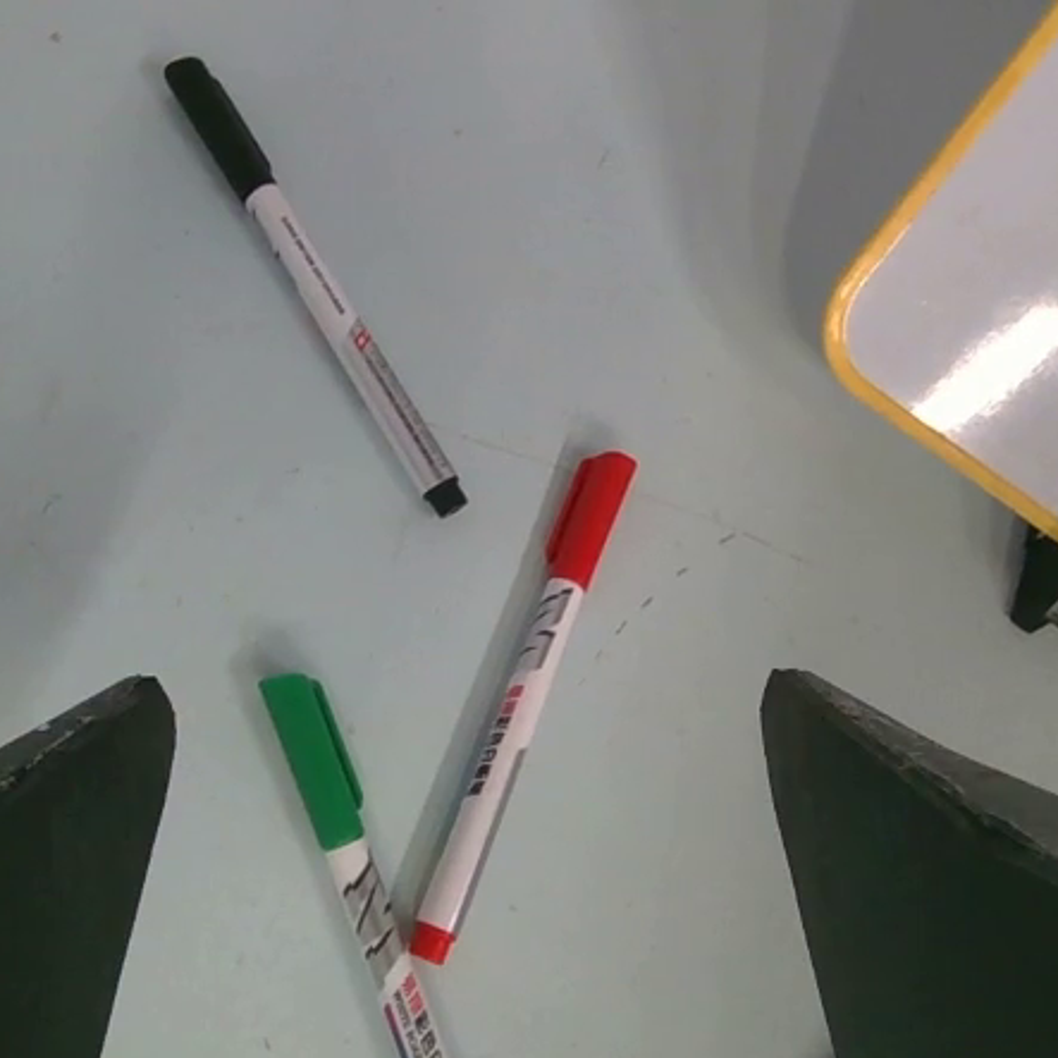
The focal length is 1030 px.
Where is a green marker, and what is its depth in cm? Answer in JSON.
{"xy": [352, 884], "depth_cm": 23.1}
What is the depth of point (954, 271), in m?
0.285
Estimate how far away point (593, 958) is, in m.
0.253
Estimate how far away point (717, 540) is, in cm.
29.7
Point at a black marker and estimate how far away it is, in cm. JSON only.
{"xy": [316, 287], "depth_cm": 26.7}
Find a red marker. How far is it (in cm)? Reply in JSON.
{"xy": [519, 705], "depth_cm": 25.5}
